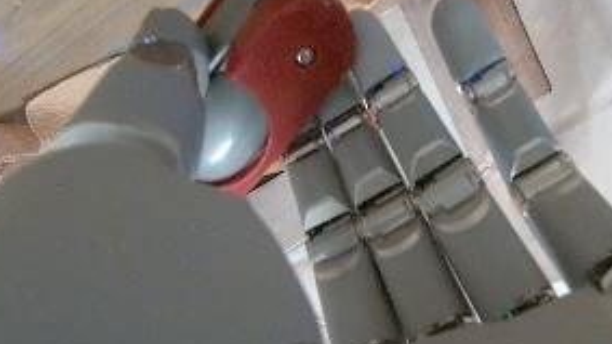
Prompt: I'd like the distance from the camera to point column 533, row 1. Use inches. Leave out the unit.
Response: 18.4

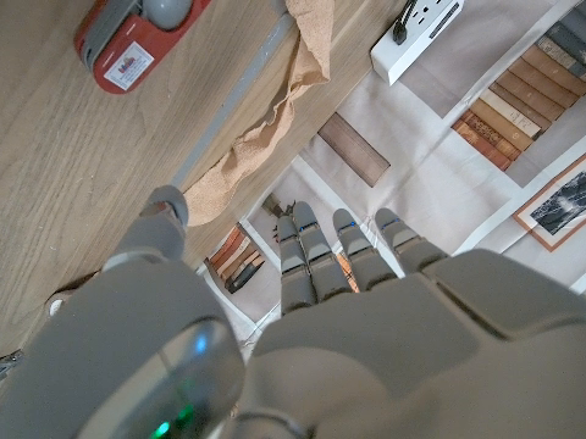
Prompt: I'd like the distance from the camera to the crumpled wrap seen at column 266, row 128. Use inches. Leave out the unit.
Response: 14.5

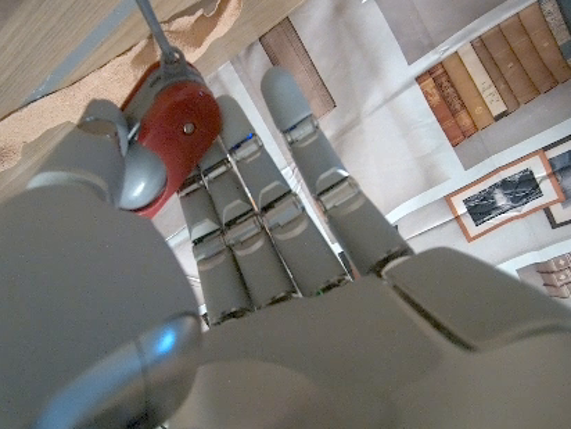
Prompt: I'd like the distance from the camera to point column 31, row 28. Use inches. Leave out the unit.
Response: 7.9

